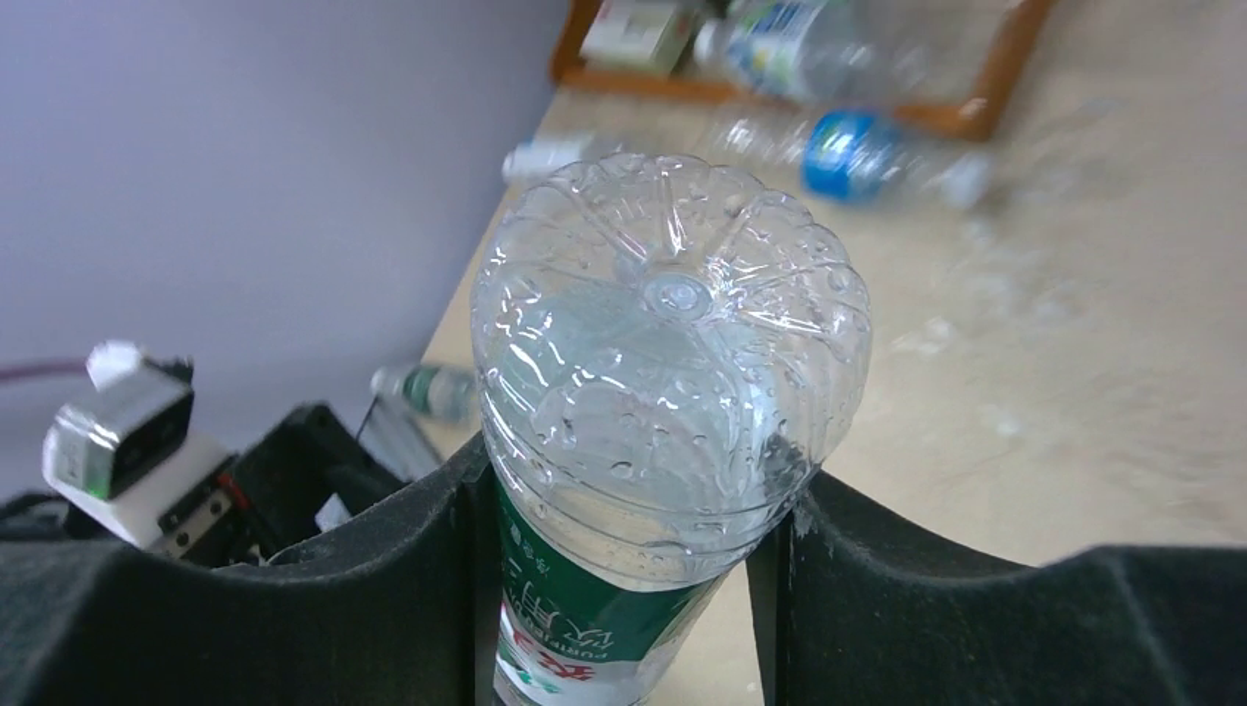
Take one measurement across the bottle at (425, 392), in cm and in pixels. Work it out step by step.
Real span ≈ 5.4 cm
Opposite edges: (421, 413), (431, 365)
Span in the image = √((431 - 421)² + (413 - 365)²) = 49 px
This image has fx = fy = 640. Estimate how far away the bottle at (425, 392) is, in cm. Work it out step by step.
Depth = focal length · real span / span in the image = 640 · 5.4 / 49 = 70.5 cm
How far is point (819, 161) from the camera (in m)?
0.458
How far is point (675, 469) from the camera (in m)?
0.086
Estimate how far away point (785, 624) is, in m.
0.102
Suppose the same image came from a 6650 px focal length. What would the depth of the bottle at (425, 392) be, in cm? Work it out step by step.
Depth = focal length · real span / span in the image = 6650 · 5.4 / 49 = 732.9 cm
